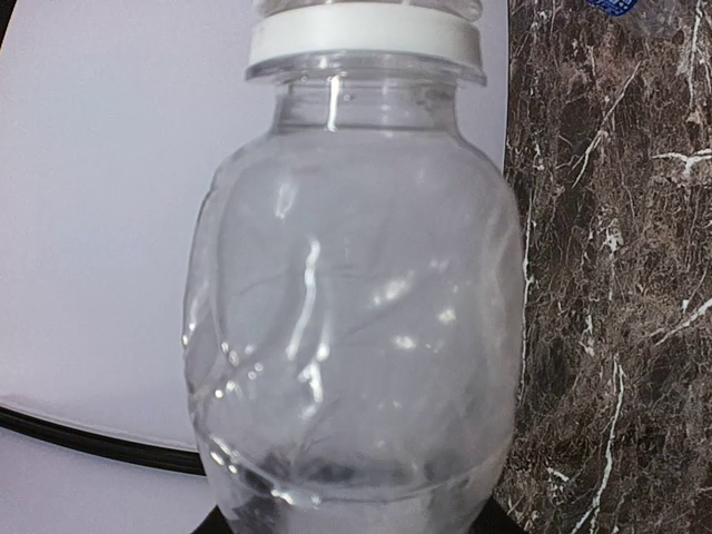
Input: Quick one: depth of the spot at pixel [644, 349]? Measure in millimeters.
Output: 268mm
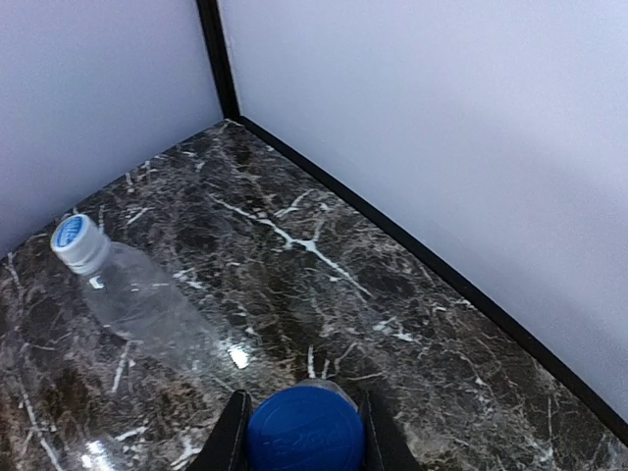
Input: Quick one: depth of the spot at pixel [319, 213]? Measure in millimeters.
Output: 452mm
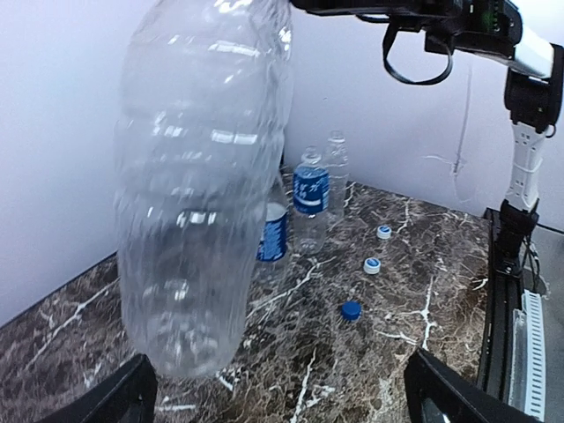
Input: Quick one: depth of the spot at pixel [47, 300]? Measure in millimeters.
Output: 460mm
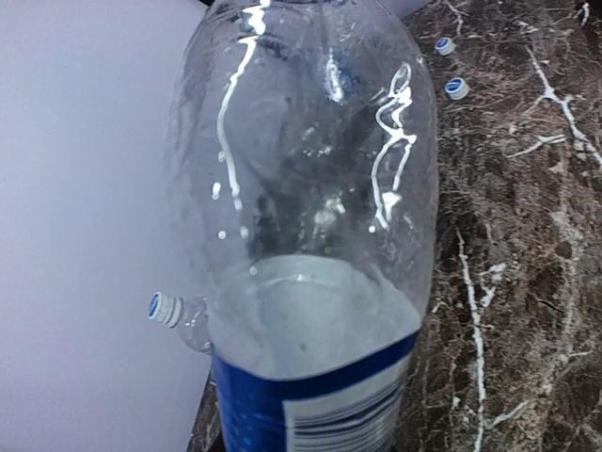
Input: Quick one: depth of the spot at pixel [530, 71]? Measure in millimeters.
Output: 291mm
